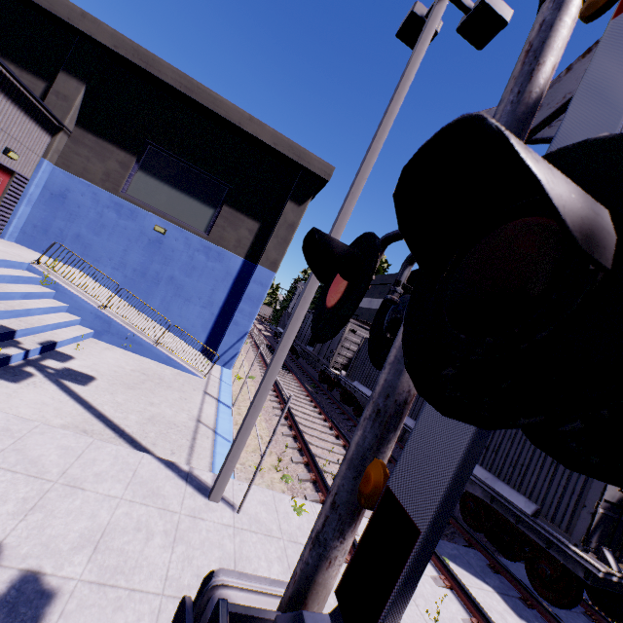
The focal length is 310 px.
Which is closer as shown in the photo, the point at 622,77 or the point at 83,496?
the point at 622,77

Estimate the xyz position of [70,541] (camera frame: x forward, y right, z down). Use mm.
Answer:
(3379, -2613, 2497)

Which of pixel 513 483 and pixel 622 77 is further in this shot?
pixel 513 483

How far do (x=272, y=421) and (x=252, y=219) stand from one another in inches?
371

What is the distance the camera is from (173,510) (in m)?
4.46

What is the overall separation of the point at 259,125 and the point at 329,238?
47.6 ft

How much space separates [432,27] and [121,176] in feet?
42.7

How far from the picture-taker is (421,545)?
951 millimetres

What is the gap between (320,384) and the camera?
20438 mm

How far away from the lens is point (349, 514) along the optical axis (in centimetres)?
132

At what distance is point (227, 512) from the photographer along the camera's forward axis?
4.92 metres

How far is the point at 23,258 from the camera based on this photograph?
400 inches

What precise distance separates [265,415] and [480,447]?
1041cm

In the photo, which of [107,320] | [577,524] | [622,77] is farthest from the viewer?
[107,320]

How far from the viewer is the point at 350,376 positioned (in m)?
17.3

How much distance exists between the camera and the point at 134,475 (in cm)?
480

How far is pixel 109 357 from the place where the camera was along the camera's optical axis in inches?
368

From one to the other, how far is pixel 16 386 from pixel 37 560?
13.5 feet

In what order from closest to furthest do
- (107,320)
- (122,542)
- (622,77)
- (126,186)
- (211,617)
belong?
(622,77) < (211,617) < (122,542) < (107,320) < (126,186)

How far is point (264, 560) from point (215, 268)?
40.3 ft

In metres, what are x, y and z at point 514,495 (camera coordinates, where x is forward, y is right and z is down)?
(7.25, 4.72, 4.29)

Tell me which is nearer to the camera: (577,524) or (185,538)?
(185,538)

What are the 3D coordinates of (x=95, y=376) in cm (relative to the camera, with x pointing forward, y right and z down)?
(776, -537, 161)
